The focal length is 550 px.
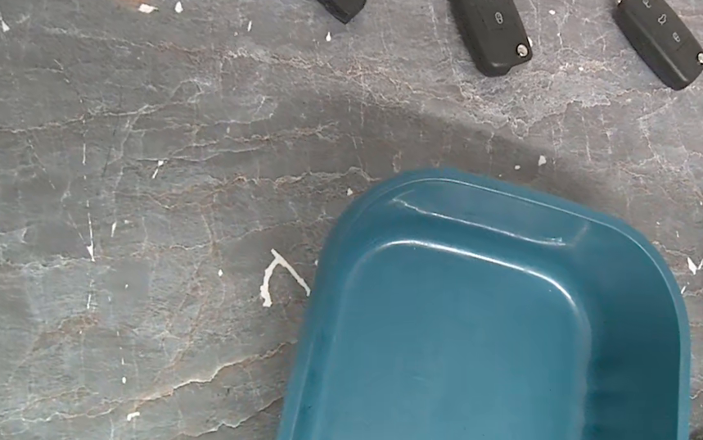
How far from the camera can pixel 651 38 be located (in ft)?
1.027

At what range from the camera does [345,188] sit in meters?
0.285

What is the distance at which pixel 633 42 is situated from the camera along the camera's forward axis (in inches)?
12.66

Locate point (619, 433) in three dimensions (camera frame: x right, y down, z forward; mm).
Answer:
(130, 97, 246)

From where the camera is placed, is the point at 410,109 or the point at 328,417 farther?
the point at 410,109

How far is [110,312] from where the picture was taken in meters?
0.258

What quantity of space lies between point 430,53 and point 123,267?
18.4 cm

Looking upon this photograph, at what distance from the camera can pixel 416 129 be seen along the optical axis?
0.296 m

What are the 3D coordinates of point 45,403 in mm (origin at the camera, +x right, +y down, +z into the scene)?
(-122, 71, 247)

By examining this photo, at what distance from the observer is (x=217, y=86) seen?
0.287 m

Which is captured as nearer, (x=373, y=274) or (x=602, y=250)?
(x=602, y=250)

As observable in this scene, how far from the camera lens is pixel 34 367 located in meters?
0.250

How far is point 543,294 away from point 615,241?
58 millimetres

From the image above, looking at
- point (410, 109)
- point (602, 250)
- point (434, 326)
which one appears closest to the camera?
point (602, 250)

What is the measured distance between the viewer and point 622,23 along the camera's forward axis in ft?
1.059

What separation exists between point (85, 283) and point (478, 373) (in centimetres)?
18.4

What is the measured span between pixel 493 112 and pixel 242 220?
0.146m

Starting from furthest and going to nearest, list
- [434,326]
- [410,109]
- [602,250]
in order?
[410,109]
[434,326]
[602,250]

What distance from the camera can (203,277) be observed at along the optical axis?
26.6 centimetres

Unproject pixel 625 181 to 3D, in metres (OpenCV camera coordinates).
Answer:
(0.165, -0.022, 0.308)

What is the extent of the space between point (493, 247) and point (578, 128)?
93 mm

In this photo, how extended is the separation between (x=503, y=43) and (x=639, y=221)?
12.6cm

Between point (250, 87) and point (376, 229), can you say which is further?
point (250, 87)
